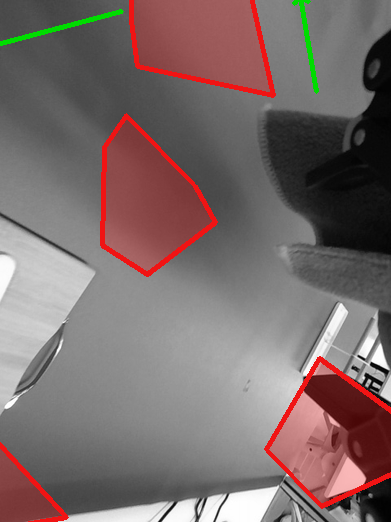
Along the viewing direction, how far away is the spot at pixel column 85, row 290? 14.4 inches
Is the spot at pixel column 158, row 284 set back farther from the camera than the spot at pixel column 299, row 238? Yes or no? no
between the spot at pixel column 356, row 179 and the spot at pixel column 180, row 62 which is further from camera the spot at pixel column 180, row 62
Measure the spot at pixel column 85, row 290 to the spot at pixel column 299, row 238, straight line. 17.7 inches
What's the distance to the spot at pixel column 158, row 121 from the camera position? 14.1 inches
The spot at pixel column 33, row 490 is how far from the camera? 16.0 inches
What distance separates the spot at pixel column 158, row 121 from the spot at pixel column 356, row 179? 11.1 inches
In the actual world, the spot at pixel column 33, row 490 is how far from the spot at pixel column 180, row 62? 22.0 inches
